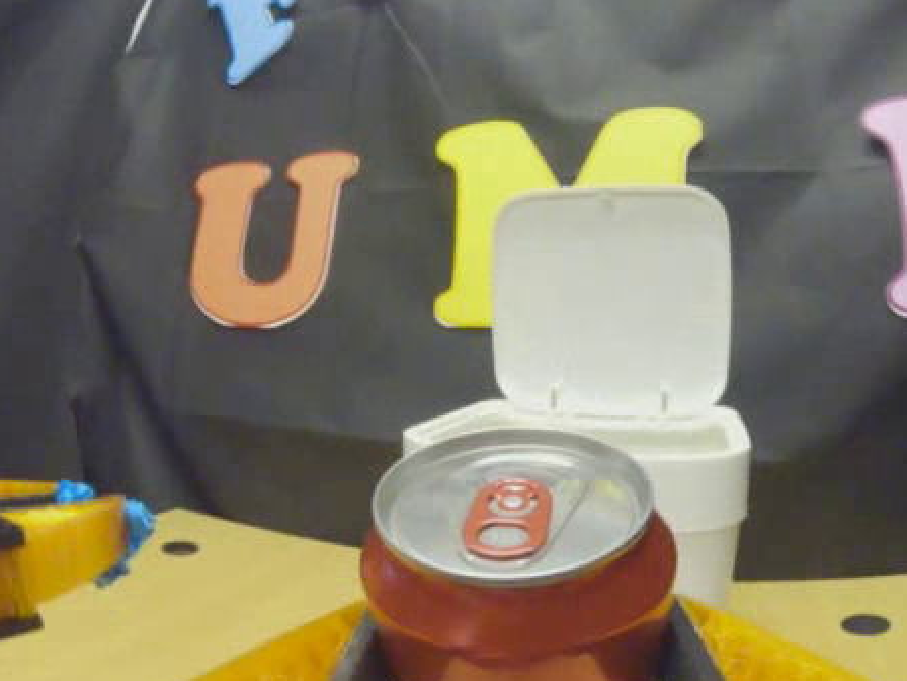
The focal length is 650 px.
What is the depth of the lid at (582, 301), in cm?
52.4
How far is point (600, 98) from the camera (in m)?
0.800
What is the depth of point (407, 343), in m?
0.853
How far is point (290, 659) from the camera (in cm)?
10.3
